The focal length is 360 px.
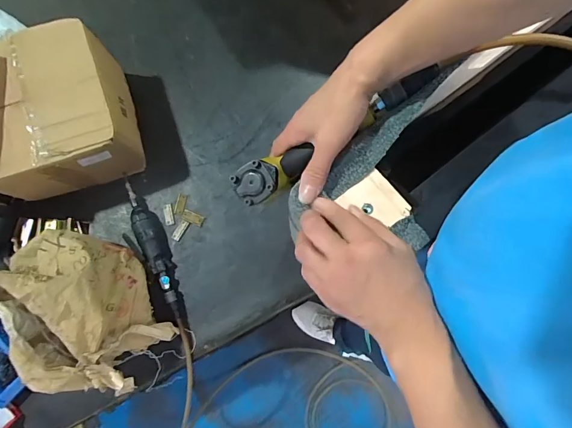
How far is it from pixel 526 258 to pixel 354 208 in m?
0.154

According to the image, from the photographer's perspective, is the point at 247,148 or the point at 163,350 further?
the point at 247,148

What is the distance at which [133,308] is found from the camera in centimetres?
74.8

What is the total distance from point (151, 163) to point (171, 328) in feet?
1.316

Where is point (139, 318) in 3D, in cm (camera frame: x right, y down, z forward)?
(-30.4, 21.9, 75.8)

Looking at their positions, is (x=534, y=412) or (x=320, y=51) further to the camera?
(x=320, y=51)

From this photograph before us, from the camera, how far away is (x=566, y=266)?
216 millimetres

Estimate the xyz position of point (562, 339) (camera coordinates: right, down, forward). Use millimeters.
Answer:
(159, 72, 209)

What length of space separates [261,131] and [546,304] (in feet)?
2.522

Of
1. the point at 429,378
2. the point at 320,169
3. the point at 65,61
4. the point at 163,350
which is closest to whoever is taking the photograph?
the point at 429,378

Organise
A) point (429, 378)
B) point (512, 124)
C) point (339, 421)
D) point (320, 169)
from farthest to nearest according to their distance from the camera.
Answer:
1. point (339, 421)
2. point (512, 124)
3. point (320, 169)
4. point (429, 378)

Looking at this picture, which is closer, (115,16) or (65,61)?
(65,61)

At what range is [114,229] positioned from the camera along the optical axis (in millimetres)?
861

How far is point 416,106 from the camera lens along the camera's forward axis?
0.375 metres

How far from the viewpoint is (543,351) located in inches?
8.78

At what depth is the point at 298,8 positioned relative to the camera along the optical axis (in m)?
0.958

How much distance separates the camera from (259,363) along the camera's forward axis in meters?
1.226

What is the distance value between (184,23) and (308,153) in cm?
74.9

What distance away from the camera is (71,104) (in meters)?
0.696

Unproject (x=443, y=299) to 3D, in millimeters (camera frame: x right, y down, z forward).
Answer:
(137, 75, 317)

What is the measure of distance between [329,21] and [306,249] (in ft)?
2.801

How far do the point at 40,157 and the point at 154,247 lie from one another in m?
0.280

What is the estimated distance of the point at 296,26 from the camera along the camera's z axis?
3.140ft
